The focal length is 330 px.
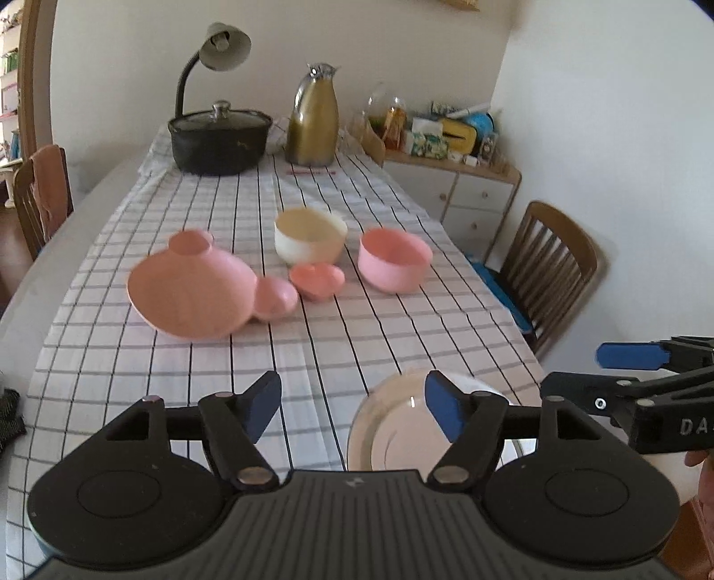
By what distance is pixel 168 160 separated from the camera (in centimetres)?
73.2

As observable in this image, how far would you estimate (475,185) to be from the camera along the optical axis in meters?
1.130

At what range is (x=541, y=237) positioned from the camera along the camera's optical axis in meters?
1.070

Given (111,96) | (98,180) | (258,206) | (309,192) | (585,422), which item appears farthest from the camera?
(98,180)

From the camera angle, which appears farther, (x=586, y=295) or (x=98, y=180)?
(x=98, y=180)

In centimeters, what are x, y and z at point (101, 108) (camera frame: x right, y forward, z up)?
(-94.4, 82.8, 70.8)

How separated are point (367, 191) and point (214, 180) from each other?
1.214 ft

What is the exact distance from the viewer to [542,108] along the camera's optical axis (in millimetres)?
977

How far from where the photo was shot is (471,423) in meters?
0.079

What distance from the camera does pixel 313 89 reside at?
28.75 inches

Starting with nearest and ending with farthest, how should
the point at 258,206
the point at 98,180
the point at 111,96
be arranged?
the point at 258,206, the point at 111,96, the point at 98,180

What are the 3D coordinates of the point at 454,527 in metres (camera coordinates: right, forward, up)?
(0.017, 0.045, -0.039)

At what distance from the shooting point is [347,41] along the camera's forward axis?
0.958 m

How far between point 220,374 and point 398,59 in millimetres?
1268

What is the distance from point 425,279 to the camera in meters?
0.537

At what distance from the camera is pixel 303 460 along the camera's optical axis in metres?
0.278

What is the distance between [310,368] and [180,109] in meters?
0.942

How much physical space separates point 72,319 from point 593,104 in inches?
55.67

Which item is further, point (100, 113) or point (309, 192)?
point (100, 113)

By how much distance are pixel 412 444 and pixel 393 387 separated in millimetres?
61

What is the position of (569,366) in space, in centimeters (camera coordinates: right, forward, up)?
(76.8, 99.2, -24.7)

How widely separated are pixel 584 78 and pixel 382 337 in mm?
1152

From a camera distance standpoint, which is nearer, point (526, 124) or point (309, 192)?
point (309, 192)
